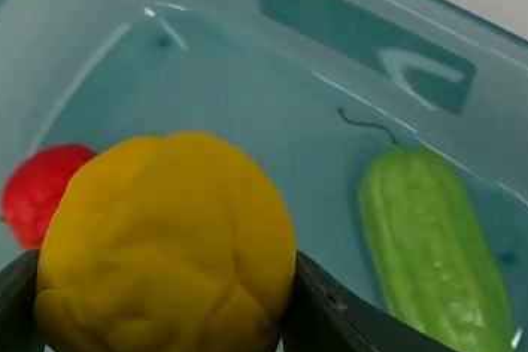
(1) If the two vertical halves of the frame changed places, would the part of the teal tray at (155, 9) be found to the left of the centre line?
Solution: no
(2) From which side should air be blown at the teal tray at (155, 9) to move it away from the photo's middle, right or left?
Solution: right
